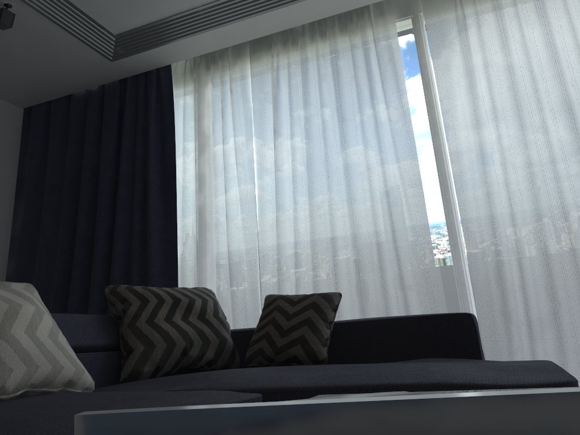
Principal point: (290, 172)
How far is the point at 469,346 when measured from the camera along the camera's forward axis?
6.88ft

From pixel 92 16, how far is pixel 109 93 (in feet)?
3.00

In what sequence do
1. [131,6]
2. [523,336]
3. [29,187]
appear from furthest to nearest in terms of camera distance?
[29,187] > [131,6] > [523,336]

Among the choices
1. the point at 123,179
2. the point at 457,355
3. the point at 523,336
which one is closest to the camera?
the point at 457,355

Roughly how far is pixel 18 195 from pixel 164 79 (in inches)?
63.5

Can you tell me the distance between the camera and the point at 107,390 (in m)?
1.79

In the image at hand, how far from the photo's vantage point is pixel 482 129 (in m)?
2.88

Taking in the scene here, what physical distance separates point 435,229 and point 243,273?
1274 mm

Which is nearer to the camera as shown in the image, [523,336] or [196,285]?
[523,336]

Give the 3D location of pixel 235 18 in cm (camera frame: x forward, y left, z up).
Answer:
(344, 37, 106)

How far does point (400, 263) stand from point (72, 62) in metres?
2.82

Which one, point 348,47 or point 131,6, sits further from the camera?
point 348,47

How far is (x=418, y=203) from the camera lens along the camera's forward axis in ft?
9.84

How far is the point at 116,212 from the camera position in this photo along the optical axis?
3.71m

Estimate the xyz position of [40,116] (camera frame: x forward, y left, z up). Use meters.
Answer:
(4.34, 2.17, 0.49)

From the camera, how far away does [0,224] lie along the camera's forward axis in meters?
4.05

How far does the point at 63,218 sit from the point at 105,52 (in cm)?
133

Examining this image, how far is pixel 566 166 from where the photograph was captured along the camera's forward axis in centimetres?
274

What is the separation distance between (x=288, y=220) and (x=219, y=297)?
2.25 ft

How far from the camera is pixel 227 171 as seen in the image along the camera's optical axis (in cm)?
353

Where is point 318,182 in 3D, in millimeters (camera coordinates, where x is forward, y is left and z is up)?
(3287, -184, -64)

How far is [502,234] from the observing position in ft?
8.99

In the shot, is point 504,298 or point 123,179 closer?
point 504,298
